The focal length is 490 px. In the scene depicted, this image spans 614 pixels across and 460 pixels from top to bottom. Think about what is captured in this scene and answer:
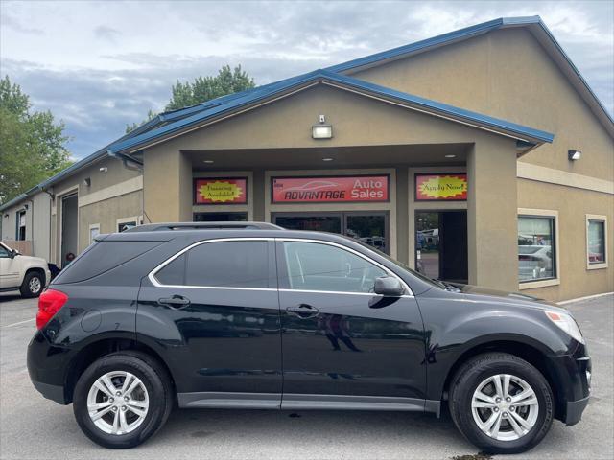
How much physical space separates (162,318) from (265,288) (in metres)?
0.88

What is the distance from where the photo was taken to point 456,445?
159 inches

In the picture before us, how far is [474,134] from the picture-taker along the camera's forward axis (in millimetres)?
8469

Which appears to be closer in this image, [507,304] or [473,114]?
[507,304]

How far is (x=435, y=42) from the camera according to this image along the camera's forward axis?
1170 cm

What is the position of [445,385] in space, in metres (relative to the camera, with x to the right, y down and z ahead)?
(1.15, 1.29, 4.05)

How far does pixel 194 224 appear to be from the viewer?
461cm

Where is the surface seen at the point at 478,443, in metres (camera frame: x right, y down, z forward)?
(1.37, 1.70, 3.89)

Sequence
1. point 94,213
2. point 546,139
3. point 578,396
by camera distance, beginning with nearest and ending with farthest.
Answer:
point 578,396 → point 546,139 → point 94,213

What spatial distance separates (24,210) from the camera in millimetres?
27688

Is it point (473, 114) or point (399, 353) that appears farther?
point (473, 114)

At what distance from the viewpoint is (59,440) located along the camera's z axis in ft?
13.8

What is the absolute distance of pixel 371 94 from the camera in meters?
8.34

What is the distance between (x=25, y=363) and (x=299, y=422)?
14.7ft

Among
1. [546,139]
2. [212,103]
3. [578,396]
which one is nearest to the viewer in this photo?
[578,396]

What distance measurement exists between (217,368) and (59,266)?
62.2 feet

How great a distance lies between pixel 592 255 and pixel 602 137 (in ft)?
12.3

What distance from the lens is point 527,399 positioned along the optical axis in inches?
154

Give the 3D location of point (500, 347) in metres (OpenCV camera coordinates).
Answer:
(1.62, 0.98, 4.09)

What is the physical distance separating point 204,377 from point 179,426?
804mm

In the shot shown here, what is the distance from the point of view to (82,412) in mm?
4020

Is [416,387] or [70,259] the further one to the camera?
[70,259]

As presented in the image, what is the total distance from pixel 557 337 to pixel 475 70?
31.3ft
